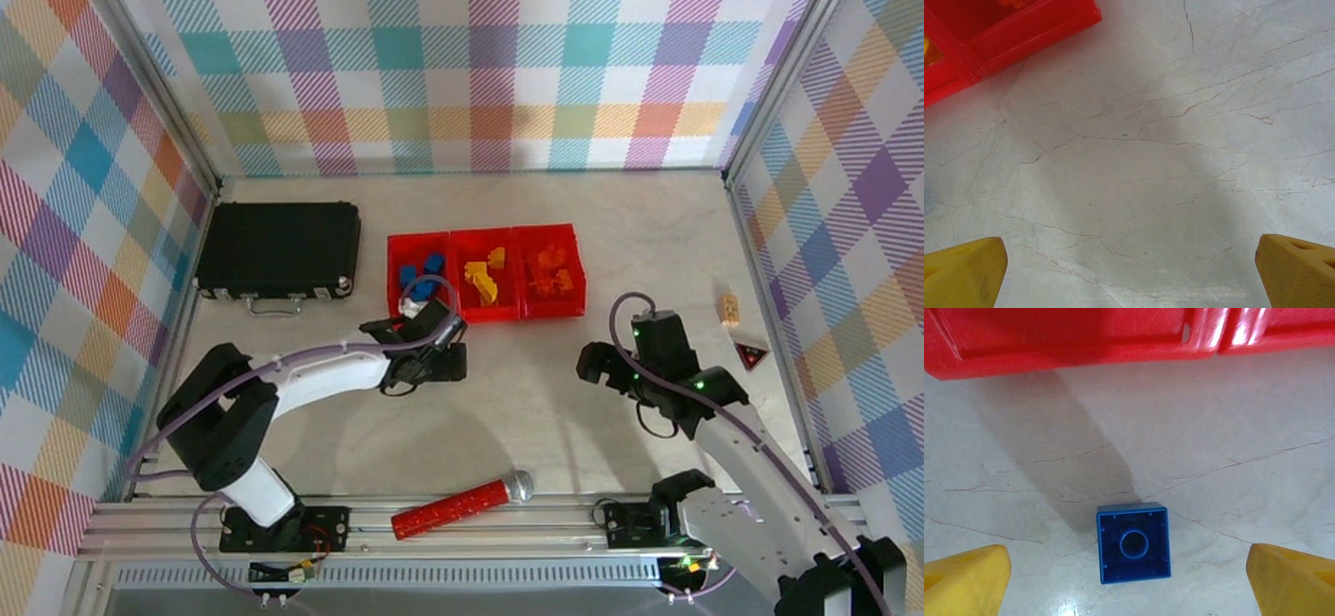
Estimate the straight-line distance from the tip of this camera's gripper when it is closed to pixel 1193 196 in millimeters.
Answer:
100

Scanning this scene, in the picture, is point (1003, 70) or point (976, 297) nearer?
point (976, 297)

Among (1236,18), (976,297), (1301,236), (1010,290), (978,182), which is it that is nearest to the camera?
(976,297)

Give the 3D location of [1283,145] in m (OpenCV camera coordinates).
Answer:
(0.103, -0.006, 0.164)

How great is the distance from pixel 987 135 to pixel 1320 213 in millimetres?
283

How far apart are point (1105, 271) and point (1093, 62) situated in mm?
173

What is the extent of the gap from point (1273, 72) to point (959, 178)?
301mm

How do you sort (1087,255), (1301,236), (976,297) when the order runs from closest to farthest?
(976,297) < (1301,236) < (1087,255)

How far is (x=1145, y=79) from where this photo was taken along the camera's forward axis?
199 mm

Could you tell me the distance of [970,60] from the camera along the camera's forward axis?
20.1 centimetres

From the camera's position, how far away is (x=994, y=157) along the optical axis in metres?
0.247

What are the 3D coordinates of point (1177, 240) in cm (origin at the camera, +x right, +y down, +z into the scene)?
(3.8, 6.2, 18.3)

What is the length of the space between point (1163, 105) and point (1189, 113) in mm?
21

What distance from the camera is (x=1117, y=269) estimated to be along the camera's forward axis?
0.198 m

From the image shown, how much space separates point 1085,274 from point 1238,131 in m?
0.163

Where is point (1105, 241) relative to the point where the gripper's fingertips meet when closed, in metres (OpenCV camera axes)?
(-0.018, 0.034, 0.110)

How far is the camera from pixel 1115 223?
200 millimetres

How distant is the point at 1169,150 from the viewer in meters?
0.189

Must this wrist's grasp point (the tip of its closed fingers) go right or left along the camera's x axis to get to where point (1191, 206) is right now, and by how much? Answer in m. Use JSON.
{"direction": "right", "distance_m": 0.045}

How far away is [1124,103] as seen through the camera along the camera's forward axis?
20.4 centimetres

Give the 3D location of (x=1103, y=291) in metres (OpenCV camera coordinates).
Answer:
(-0.018, 0.109, 0.200)

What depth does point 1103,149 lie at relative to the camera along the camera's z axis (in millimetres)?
208

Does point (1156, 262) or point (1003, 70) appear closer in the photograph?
point (1156, 262)

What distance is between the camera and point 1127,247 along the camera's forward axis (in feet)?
0.643

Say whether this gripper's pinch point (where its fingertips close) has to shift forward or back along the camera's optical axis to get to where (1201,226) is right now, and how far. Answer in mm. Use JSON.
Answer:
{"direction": "forward", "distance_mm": 86}

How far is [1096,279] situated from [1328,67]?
0.222 meters

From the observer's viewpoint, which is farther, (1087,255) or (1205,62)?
(1087,255)
